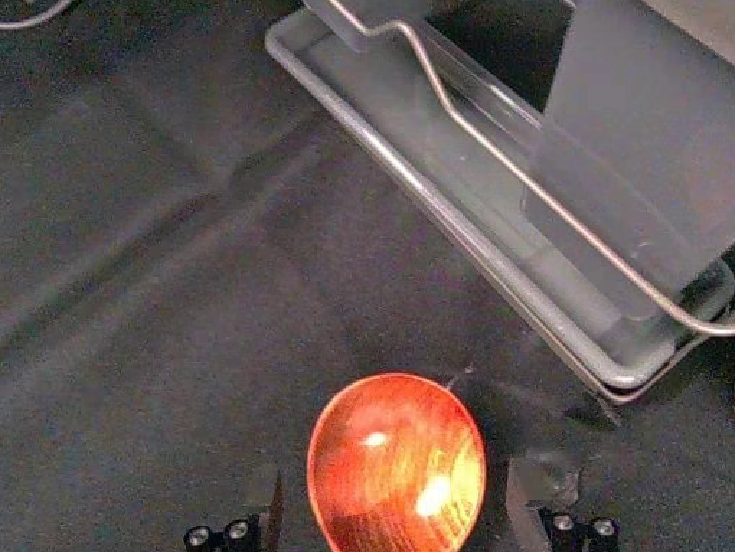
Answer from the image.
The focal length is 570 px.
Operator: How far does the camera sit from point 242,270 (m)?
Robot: 0.246 meters from the camera.
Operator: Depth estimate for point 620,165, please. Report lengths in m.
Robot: Estimated at 0.146 meters.
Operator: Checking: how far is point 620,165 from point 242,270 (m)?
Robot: I get 0.158 meters.
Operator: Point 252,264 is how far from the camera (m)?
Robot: Point 252,264 sits about 0.247 meters away.
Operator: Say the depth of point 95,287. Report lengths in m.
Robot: I'd say 0.248 meters.
